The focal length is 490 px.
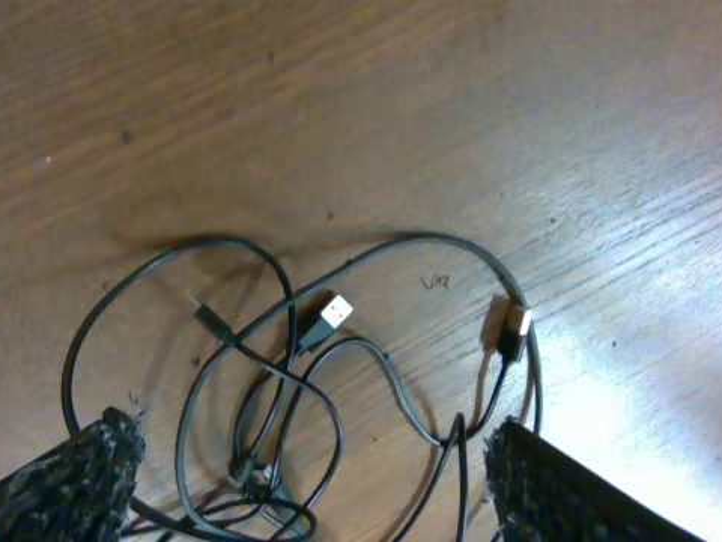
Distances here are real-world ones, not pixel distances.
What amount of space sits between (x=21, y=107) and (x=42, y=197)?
0.115 feet

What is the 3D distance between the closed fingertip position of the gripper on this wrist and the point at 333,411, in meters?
0.164

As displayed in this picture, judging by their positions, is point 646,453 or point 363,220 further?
point 646,453

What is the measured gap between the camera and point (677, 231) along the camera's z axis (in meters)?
0.301

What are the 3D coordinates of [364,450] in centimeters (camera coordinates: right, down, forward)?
(0.2, 9.9, 27.0)

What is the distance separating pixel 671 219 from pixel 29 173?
332 millimetres

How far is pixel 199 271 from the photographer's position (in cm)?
21.6

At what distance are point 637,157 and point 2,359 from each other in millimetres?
330

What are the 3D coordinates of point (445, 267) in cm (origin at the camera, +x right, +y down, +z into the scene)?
(4.3, -0.2, 25.6)

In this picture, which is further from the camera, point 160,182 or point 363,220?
point 363,220

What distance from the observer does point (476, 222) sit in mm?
255

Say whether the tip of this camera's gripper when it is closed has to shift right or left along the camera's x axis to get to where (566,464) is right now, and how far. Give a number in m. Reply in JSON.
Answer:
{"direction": "right", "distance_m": 0.041}

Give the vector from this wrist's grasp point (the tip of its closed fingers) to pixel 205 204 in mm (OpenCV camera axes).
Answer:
(-60, -63, 114)

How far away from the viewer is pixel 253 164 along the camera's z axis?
0.212m

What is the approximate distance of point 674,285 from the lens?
31.1 cm

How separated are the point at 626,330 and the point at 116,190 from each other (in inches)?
11.57

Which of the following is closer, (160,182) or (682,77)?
(160,182)

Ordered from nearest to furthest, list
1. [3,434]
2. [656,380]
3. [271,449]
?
[3,434] < [271,449] < [656,380]

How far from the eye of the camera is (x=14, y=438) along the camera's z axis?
20.7 centimetres

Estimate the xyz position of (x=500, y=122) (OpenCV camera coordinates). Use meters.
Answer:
(0.068, -0.073, 0.245)

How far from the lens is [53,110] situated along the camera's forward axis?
18.2 centimetres

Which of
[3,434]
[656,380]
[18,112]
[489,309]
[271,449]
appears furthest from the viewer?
[656,380]

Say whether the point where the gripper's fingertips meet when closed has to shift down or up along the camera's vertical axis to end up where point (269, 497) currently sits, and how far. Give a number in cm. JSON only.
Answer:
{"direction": "down", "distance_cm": 8.6}

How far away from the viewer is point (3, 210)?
184mm

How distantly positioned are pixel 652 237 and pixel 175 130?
0.267m

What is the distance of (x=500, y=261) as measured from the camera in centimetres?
26.6

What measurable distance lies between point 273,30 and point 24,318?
161mm
